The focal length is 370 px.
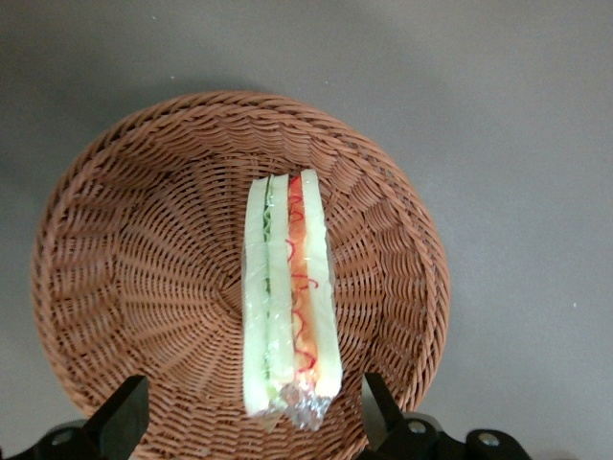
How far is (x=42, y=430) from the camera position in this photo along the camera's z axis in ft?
1.12

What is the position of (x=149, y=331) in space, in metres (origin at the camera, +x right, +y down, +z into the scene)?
(-0.132, 0.080, 0.306)

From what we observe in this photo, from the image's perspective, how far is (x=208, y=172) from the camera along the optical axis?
27.9 centimetres

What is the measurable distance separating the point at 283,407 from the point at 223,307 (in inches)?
5.14

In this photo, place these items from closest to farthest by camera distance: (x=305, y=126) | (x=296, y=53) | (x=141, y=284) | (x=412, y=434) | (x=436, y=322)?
(x=412, y=434) → (x=305, y=126) → (x=436, y=322) → (x=296, y=53) → (x=141, y=284)

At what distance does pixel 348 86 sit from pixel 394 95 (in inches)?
1.38

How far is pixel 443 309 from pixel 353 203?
9.7 centimetres

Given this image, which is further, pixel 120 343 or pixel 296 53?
pixel 120 343

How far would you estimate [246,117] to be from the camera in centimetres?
23.4

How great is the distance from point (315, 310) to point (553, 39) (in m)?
0.26

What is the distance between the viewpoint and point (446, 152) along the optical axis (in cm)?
28.5

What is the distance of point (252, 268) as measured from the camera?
0.22 m

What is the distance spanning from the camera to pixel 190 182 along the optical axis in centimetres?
28.0

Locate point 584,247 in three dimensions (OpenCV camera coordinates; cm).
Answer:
(22.2, 1.0, 29.8)

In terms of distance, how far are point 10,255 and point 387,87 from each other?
1.099 ft

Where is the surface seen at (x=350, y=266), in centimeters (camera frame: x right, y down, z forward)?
(3.1, 2.5, 28.6)

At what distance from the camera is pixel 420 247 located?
239 mm

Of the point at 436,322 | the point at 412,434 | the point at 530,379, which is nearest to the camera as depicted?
the point at 412,434

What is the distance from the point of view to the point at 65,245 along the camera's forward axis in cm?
26.1

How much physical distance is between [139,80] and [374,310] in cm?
25.2

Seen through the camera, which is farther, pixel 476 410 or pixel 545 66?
pixel 476 410

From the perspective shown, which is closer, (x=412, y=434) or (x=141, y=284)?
(x=412, y=434)

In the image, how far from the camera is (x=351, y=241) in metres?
0.28
